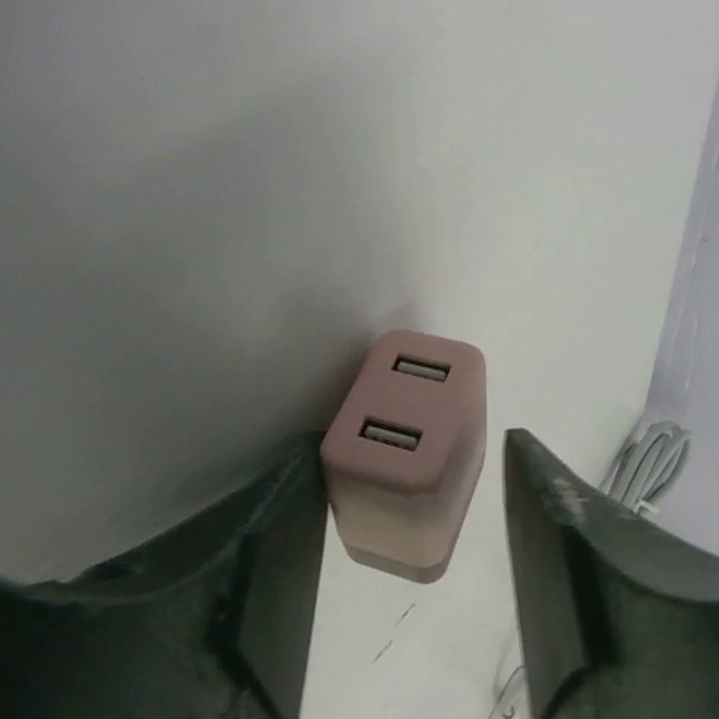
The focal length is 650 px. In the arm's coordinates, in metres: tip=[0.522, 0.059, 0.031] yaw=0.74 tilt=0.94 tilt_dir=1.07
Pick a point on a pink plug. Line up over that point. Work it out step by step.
Pink plug: at (405, 442)
Where the gripper would land: (413, 442)
Offset right in the picture ~ -0.010 m
Offset up in the picture ~ 0.012 m
Picture right, in the arm's axes = (cos(yaw), sin(yaw)) = (cos(0.74), sin(0.74)) = (0.738, 0.674)
Picture up, in the arm's axes = (-sin(yaw), cos(yaw)) = (-0.674, 0.738)
Move = offset right * picture right + offset up * picture up = -0.010 * (0.738, 0.674) + 0.012 * (-0.674, 0.738) = (-0.015, 0.002) m
Goal = tip + move = (0.522, 0.059) + (-0.015, 0.002) = (0.507, 0.061) m
Distance to move = sqrt((-0.015)**2 + 0.002**2) = 0.015 m
Lined up before the move (within 0.02 m)? 0.015 < 0.02, so yes
